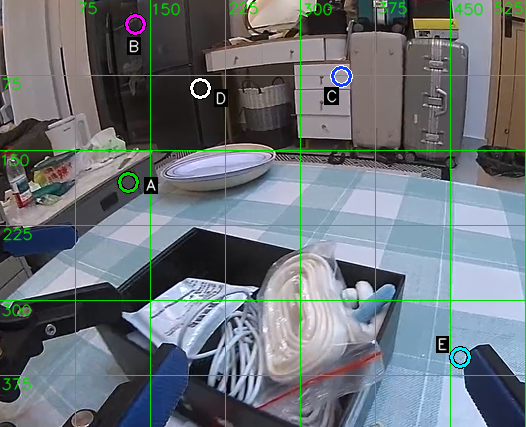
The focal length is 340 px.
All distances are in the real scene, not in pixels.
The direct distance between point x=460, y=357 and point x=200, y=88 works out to 7.8 ft.
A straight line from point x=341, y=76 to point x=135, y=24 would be 5.8 ft long.
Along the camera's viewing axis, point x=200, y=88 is 7.5 ft out.
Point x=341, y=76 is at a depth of 6.0 ft.
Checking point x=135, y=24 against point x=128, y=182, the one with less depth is point x=128, y=182.
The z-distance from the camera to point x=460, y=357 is 0.7 ft.
